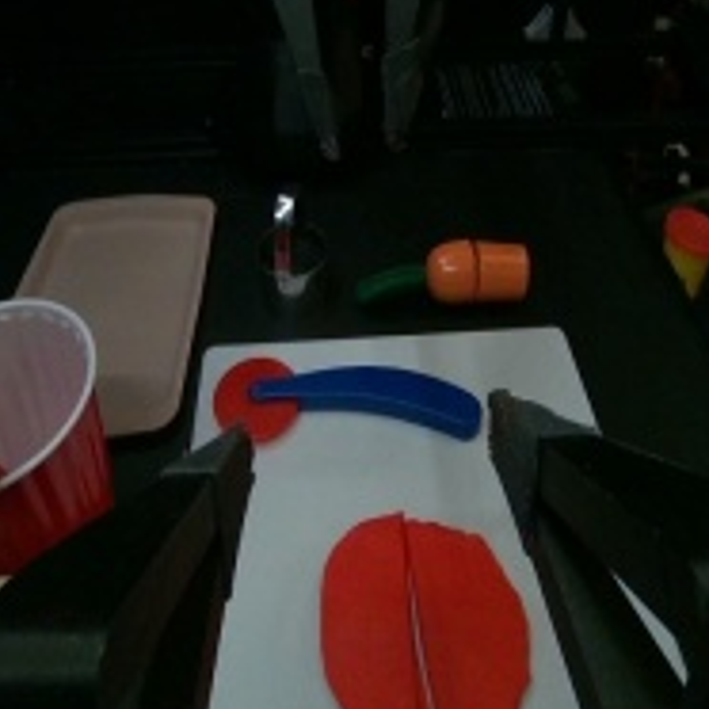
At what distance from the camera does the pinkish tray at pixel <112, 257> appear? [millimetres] 514mm
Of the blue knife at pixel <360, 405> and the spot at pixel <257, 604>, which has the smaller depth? the spot at pixel <257, 604>
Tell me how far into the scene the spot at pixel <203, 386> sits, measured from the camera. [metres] 0.428m
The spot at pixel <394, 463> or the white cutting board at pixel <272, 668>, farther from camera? the spot at pixel <394, 463>
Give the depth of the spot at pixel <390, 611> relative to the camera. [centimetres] 32.2cm
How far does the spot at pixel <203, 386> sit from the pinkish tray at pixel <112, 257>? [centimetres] 15.5cm
